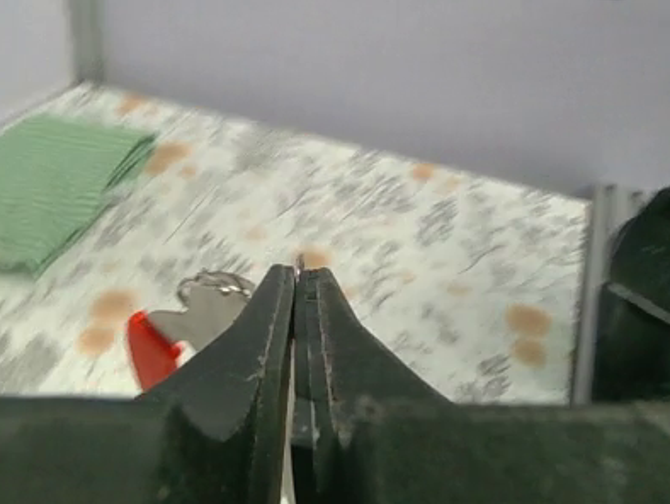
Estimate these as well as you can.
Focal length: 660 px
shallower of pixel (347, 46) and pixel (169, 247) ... pixel (169, 247)
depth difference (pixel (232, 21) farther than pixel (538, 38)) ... 115 millimetres
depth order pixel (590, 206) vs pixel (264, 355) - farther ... pixel (590, 206)
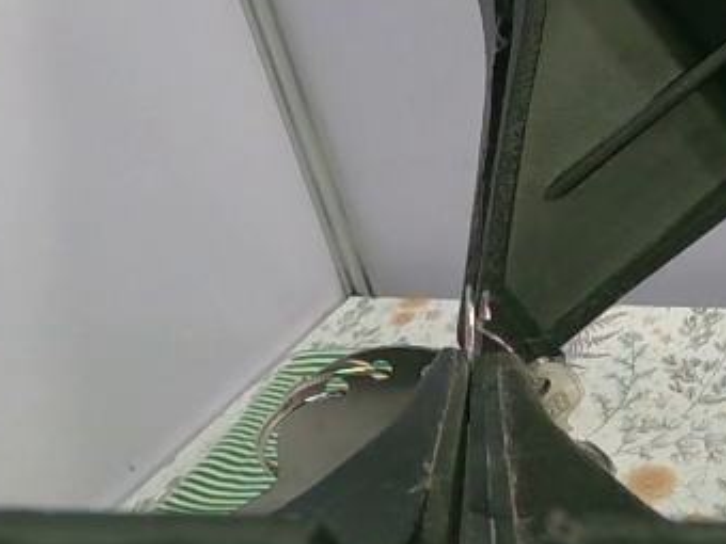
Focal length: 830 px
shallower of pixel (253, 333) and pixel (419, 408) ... pixel (419, 408)
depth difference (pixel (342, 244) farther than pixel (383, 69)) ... 146 millimetres
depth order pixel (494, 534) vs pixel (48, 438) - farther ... pixel (48, 438)
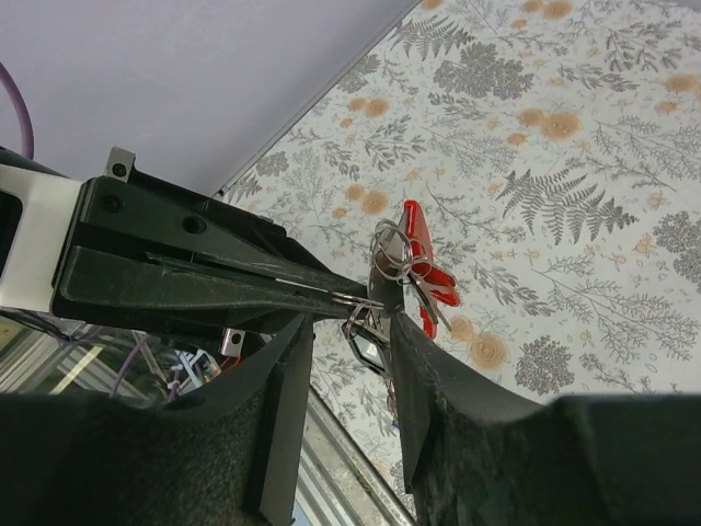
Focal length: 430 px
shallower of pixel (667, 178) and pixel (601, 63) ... pixel (667, 178)
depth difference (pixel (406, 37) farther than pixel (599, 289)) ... 274 millimetres
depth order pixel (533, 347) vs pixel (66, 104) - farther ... pixel (66, 104)
